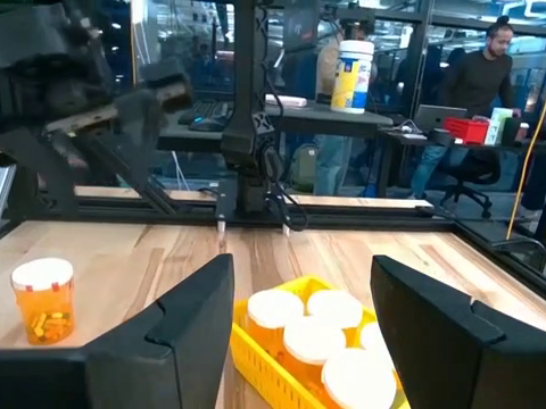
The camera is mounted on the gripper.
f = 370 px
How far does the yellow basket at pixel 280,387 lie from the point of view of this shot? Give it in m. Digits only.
0.258
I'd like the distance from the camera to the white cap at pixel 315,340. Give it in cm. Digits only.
26.6
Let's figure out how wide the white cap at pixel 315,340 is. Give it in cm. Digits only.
4.4
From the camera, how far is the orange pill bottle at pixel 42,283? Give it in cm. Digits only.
31.1
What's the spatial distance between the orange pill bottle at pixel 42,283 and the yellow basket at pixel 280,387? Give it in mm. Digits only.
217
